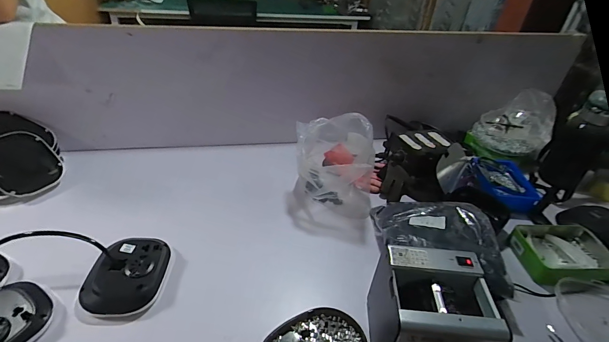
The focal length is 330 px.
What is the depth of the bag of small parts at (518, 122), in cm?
86.5
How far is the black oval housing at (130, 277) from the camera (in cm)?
53.6
